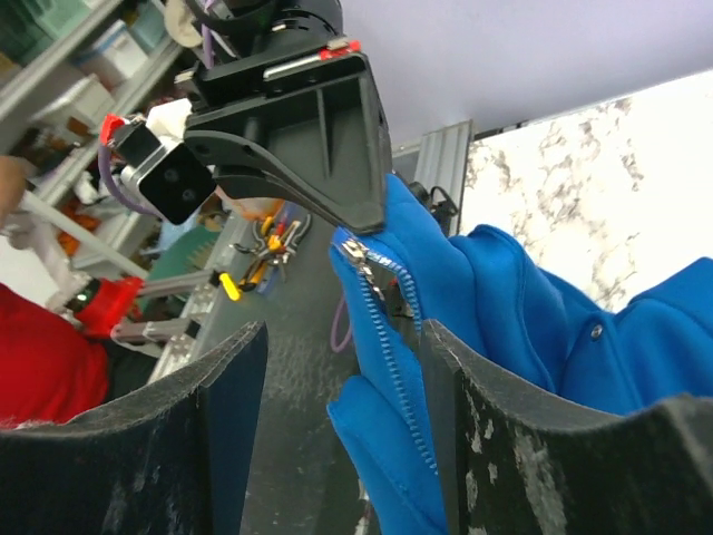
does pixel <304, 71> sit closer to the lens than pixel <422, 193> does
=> Yes.
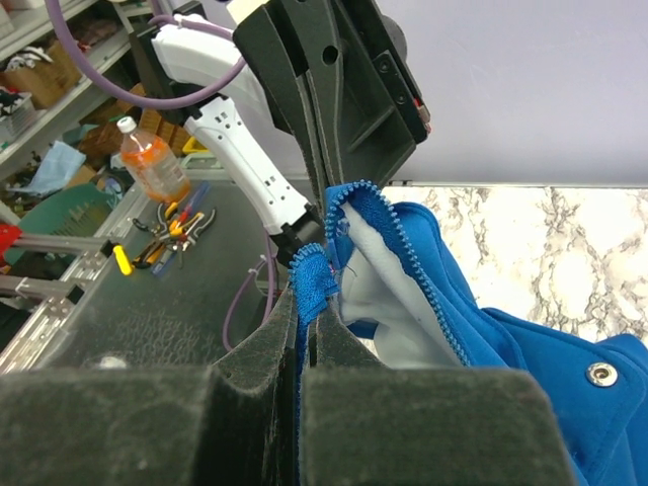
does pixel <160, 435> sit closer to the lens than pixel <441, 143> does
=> Yes.
